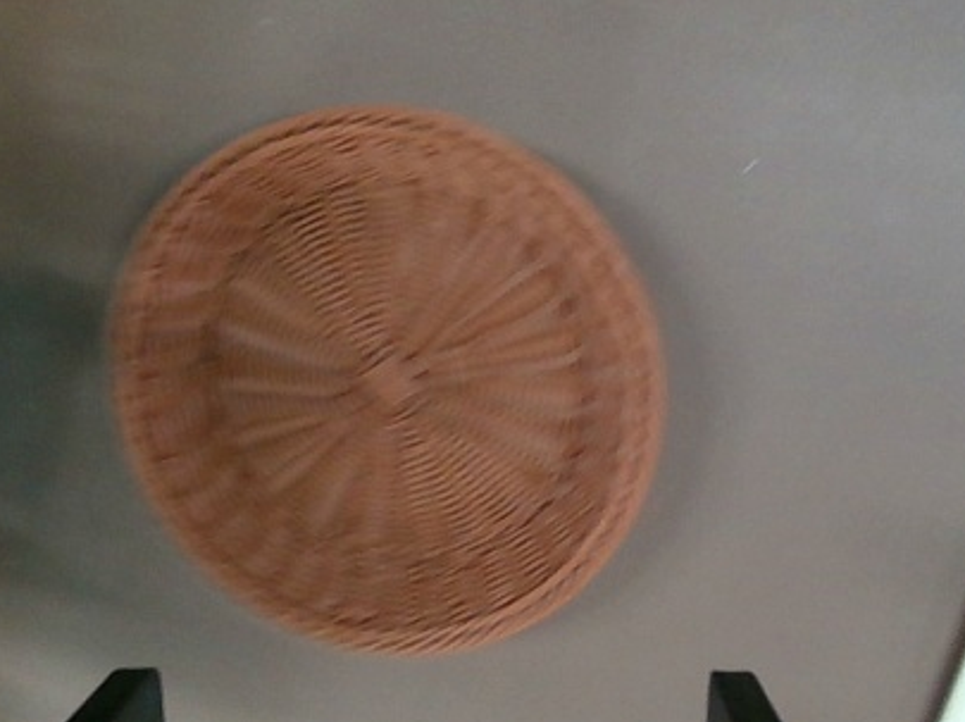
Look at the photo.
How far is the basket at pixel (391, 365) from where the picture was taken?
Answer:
51.0 centimeters
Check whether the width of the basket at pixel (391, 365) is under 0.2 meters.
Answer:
no
